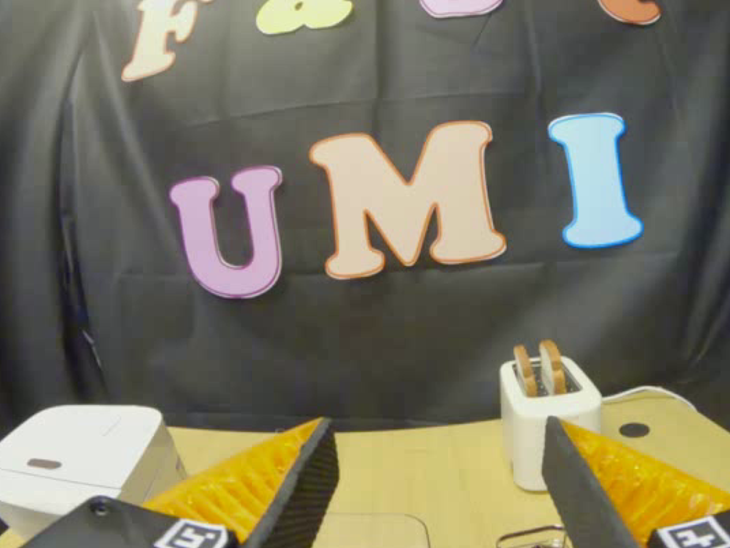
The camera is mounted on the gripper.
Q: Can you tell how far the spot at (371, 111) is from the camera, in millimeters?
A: Around 837 mm
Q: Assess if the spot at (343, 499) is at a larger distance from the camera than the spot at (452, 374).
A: No
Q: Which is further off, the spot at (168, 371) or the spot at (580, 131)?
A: The spot at (168, 371)
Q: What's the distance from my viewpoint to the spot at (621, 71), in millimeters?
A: Around 746 mm
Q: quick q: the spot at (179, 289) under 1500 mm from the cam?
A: Yes
